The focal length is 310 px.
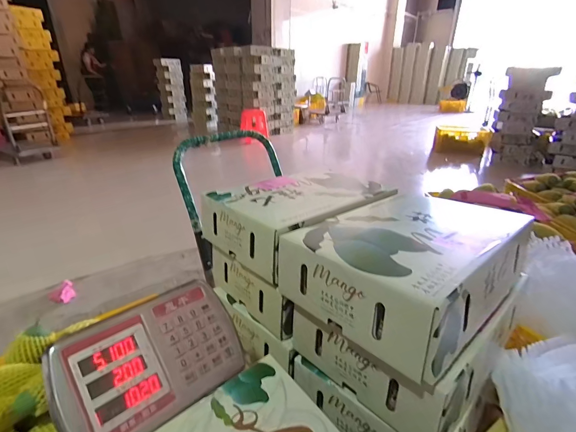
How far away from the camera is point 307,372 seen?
0.586 m

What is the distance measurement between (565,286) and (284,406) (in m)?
0.829

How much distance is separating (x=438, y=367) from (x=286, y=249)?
277 mm

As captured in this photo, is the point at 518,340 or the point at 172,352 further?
the point at 518,340

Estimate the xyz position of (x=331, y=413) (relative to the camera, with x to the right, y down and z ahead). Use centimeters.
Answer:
(7.8, 35.6, 55.2)

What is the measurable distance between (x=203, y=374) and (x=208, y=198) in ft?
1.260

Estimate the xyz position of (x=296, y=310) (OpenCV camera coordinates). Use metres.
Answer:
(0.016, 0.178, 0.576)

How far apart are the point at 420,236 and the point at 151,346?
45.8 centimetres

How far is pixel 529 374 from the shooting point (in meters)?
0.522

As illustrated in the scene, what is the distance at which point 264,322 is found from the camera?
0.663m

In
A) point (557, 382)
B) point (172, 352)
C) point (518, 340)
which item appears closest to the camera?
point (172, 352)

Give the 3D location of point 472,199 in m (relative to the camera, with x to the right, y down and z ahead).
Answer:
(0.819, -0.071, 1.360)

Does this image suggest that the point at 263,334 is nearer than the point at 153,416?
No

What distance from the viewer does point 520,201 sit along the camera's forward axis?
53.31 inches

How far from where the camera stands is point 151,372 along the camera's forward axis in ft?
1.399

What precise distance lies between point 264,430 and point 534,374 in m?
0.463

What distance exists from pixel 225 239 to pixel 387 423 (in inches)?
17.79

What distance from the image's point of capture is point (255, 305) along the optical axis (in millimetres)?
675

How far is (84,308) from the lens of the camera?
1243 mm

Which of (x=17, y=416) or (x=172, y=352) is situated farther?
(x=17, y=416)

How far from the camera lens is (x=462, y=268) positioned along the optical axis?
0.425 metres

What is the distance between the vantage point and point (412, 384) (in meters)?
0.412

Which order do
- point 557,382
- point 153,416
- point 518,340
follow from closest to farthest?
point 153,416
point 557,382
point 518,340
